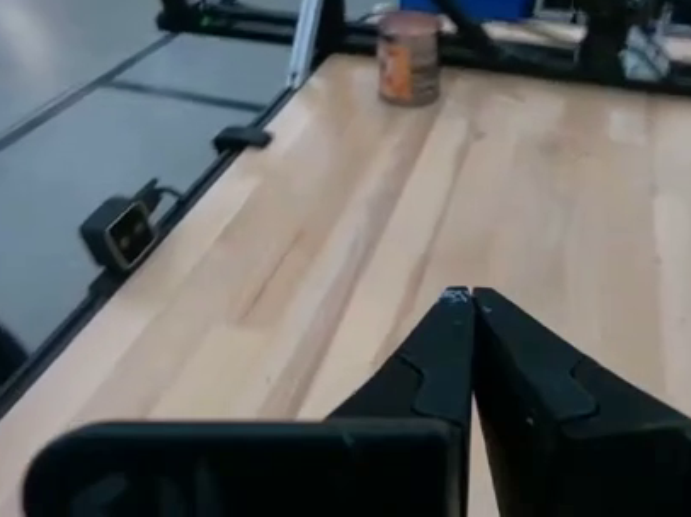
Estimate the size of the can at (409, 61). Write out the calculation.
True span ≈ 10.8 cm
Endpoints: (409, 12), (409, 106)
Span in pixels = 106 - 12 = 94 px
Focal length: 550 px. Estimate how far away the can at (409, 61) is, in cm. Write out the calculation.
Distance from the camera = focal length * true span / span in pixels = 550 * 10.8 / 94 = 63.2 cm
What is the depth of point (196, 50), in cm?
291.7
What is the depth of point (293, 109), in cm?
66.2
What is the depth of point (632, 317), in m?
0.423
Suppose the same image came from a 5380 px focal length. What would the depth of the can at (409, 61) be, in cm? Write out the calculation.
Distance from the camera = focal length * true span / span in pixels = 5380 * 10.8 / 94 = 618.1 cm
